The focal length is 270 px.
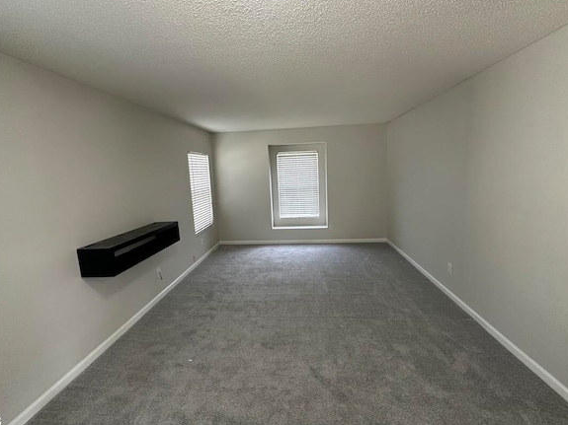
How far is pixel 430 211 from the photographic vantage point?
3.49 meters

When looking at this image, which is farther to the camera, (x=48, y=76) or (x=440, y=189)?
(x=440, y=189)

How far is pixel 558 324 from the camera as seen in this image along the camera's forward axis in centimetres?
178

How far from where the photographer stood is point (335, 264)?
4288 mm

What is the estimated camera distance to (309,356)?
2.22m

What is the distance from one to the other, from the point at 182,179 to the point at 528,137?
387 cm

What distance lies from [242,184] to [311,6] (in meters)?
4.31

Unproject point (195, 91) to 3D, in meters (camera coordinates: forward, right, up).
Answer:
(2.51, -0.85, 1.17)

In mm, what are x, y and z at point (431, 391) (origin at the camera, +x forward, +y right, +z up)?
(1831, 983, -1201)

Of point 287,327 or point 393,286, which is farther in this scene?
point 393,286

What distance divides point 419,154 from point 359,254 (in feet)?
6.37

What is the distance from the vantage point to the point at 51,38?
1.46m

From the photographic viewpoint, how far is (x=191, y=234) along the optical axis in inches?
168

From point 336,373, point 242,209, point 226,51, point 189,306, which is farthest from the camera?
point 242,209

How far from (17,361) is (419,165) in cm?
444

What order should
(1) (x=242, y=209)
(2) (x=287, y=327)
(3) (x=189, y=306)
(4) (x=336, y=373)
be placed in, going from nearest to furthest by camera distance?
1. (4) (x=336, y=373)
2. (2) (x=287, y=327)
3. (3) (x=189, y=306)
4. (1) (x=242, y=209)

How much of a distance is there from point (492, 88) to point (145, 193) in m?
3.54

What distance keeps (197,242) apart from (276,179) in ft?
6.98

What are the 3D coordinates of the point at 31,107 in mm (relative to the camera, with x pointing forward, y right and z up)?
(1769, -1719, 713)

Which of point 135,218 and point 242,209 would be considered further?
point 242,209

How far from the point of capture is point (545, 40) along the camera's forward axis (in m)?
1.73

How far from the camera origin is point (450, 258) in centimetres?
304

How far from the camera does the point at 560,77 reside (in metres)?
1.67
